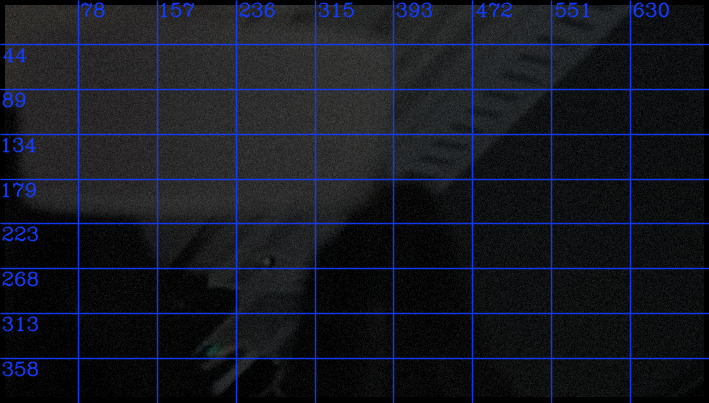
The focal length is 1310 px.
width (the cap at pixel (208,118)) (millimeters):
13
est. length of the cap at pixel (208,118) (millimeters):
26
